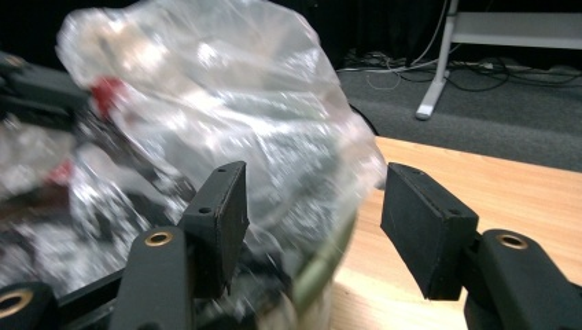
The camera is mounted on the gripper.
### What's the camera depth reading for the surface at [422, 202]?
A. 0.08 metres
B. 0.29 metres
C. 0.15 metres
A

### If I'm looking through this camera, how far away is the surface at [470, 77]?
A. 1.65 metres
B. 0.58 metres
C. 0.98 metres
A

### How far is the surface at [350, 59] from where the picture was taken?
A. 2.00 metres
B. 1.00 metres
A

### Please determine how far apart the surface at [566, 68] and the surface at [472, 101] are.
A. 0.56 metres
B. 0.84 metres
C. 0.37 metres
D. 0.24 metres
A

